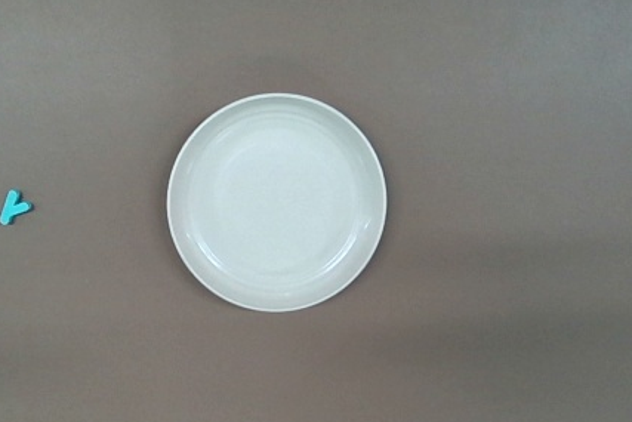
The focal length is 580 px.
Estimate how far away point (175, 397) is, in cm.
59.9
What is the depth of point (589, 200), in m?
0.537
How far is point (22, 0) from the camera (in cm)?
50.0
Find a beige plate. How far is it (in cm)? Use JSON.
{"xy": [276, 200], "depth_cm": 53.8}
